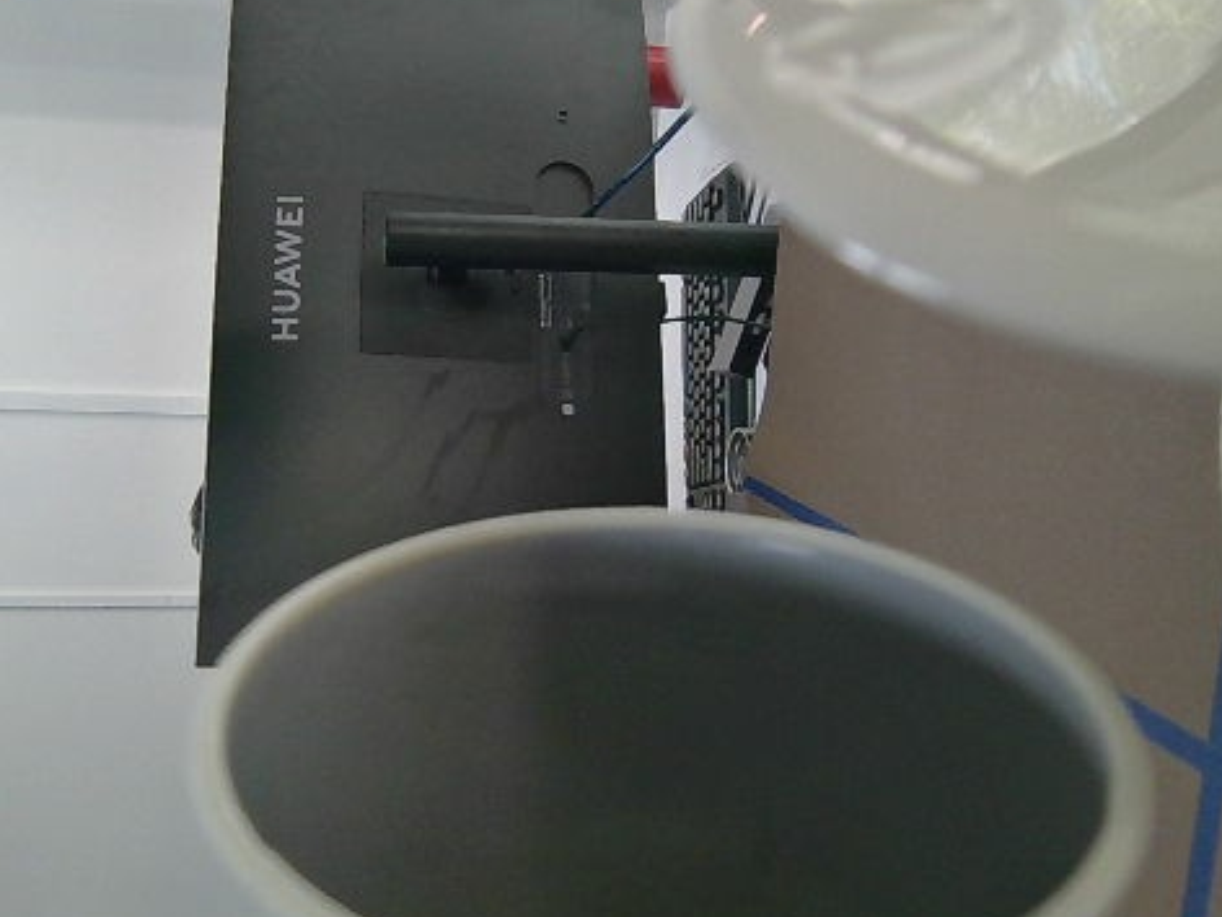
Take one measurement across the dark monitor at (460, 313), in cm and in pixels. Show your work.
Physical span ~ 31.1 cm
Edges: (217, 301), (656, 323)
Span in the image = sqrt((656 - 217)**2 + (323 - 301)**2) = 440 px
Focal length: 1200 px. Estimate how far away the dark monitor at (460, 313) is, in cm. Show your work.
Depth = focal length * physical span / span in the image = 1200 * 31.1 / 440 = 84.8 cm
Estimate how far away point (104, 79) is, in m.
2.451
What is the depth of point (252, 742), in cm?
12.1
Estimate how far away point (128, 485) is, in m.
2.576
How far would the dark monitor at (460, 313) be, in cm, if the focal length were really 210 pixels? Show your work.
Depth = focal length * physical span / span in the image = 210 * 31.1 / 440 = 14.8 cm
